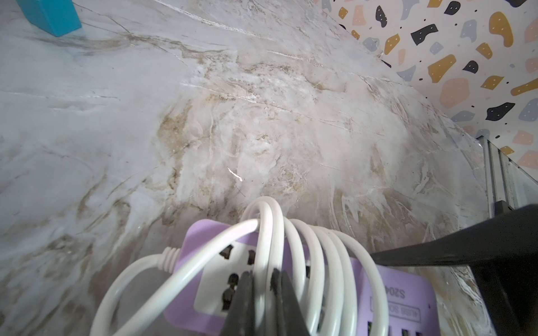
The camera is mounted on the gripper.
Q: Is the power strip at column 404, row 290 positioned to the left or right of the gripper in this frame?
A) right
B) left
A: A
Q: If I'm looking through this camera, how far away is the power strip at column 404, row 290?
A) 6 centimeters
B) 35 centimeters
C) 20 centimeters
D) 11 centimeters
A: D
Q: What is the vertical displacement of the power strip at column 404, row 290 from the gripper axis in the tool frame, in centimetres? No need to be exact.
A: down by 2 centimeters
